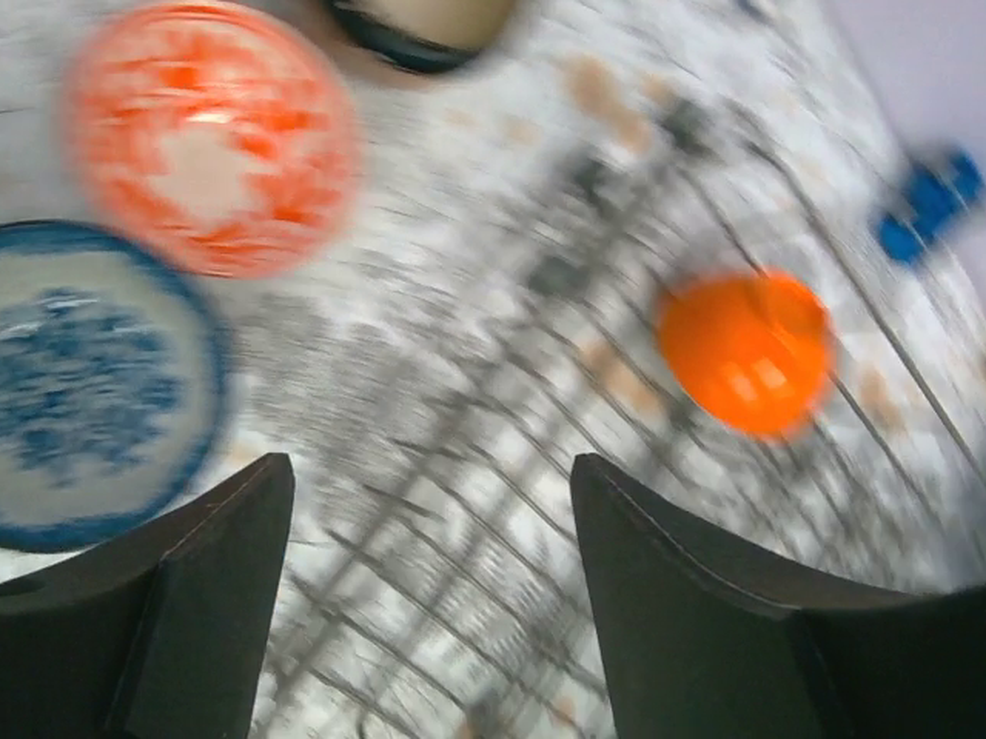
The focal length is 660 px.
1. To drag the blue-and-white bowl at (x=45, y=393) away from the centre of the photo, which way should it be pulled, right or left?
left
2. If the camera pans left, does the blue-and-white bowl at (x=45, y=393) leave the frame later or earlier than whatever is at the centre right now?
later
